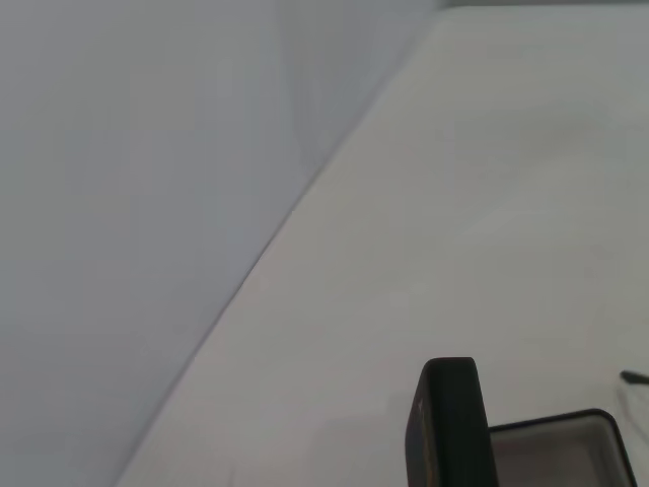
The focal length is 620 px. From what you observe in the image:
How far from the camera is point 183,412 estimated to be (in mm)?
400

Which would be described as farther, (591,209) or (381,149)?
(381,149)

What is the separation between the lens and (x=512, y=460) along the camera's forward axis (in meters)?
0.33

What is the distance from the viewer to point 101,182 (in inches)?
12.25

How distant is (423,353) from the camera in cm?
39.6

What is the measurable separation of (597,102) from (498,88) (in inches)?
3.69

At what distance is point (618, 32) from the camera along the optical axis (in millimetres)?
669

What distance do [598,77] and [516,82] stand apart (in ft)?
0.25

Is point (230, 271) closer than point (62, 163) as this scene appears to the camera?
No

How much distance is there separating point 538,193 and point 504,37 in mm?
290

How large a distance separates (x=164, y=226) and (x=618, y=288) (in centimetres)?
29.1

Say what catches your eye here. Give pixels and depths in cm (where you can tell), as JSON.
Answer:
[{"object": "wall", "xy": [123, 203], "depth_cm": 32.8}, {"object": "case", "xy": [451, 421]}]

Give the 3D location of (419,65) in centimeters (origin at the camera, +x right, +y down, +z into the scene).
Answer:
(11.1, -19.9, 68.2)

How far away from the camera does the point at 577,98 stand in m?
0.58

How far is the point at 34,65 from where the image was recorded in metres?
0.27

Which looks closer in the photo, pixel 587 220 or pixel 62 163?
pixel 62 163

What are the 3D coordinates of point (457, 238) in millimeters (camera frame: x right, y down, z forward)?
(106, -6, 468)

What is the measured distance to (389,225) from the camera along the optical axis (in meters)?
0.49
